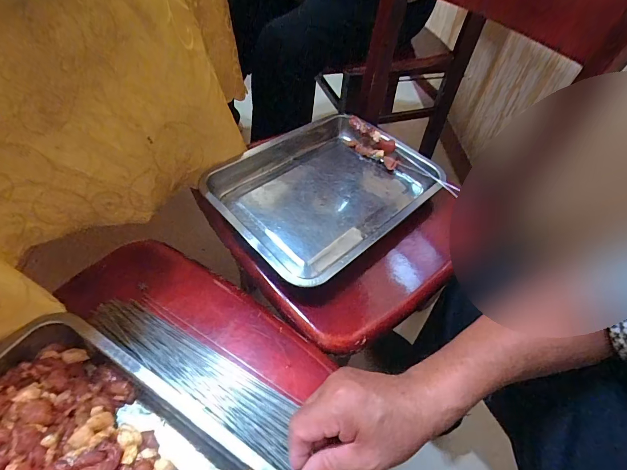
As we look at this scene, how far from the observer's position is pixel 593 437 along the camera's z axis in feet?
1.150

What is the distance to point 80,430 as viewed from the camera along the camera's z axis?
31.6 centimetres

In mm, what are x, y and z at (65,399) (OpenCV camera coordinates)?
(-240, 159, 337)

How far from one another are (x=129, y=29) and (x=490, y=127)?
1.066 m

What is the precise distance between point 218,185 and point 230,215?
0.297 ft

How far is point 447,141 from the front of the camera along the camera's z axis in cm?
129.2

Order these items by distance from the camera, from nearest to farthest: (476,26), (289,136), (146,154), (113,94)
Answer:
(113,94)
(146,154)
(289,136)
(476,26)

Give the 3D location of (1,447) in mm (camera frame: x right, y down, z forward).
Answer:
(-269, 184, 300)

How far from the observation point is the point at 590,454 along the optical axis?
1.136 feet

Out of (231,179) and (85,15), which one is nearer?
(85,15)

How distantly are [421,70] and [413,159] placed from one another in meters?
0.551

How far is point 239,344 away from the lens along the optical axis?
412mm

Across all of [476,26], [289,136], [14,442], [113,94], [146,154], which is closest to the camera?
[14,442]

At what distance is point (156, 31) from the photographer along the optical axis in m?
0.376

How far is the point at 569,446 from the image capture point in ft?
1.173

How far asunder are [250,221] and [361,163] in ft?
0.823

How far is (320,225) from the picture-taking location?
536 mm

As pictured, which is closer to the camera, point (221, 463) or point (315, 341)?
point (221, 463)

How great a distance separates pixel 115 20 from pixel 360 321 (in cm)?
42.3

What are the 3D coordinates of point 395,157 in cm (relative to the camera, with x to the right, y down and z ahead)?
(14.8, -14.1, 63.1)

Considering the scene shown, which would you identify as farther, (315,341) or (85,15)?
(315,341)

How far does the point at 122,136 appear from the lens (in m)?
0.419

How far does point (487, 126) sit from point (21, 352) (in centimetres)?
124.2
